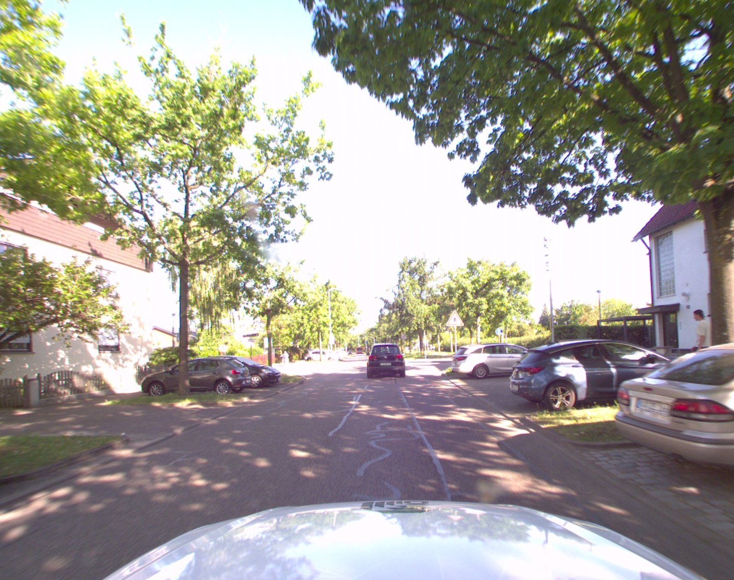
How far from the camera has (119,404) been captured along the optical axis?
13.0 m

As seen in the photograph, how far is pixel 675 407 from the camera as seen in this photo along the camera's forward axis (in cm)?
397

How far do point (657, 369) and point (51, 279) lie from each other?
55.6 ft

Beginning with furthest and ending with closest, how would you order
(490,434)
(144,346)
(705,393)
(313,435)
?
1. (144,346)
2. (313,435)
3. (490,434)
4. (705,393)

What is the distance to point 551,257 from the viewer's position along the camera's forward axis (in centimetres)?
2189

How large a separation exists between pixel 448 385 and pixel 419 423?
7634 millimetres

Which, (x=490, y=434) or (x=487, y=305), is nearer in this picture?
(x=490, y=434)

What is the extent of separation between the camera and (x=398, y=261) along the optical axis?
4978 centimetres

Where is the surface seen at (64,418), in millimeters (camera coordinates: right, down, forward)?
(-7675, 3237, 10659)

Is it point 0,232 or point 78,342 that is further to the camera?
point 78,342

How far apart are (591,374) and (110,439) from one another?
31.4ft

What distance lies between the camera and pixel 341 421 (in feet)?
27.4

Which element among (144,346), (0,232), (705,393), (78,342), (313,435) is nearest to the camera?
(705,393)

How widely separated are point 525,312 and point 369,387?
29893 millimetres

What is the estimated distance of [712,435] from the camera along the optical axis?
11.9 ft

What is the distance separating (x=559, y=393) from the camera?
8466 millimetres

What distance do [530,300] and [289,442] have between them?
3854 cm

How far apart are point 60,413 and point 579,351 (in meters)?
13.5

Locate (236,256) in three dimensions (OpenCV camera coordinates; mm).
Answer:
(-3972, -959, 13151)

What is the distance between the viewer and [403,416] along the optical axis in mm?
8671

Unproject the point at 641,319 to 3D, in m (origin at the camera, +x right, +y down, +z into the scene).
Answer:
(17.05, 1.76, 24.80)

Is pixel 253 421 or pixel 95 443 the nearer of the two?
pixel 95 443

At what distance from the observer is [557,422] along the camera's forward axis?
693cm
